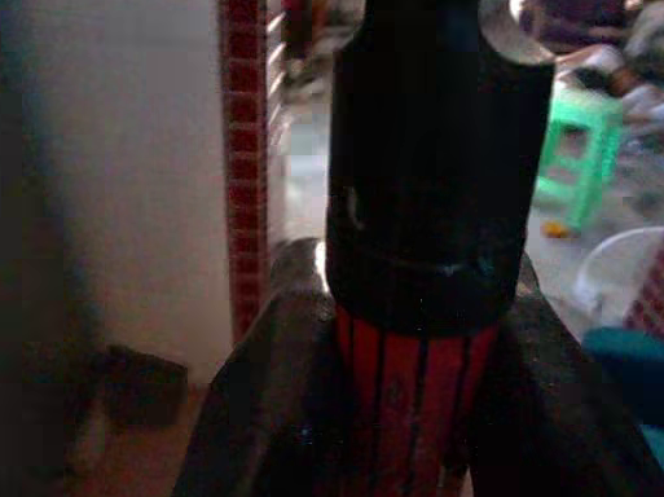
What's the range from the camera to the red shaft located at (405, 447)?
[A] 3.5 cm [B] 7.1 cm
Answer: B
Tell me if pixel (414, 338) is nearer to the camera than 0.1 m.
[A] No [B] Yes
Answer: B
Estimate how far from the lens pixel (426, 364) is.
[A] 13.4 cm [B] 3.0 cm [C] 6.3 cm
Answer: C
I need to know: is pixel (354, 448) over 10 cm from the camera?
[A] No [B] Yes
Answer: A
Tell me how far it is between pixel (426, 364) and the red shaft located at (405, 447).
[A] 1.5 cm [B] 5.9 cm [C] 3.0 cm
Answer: A
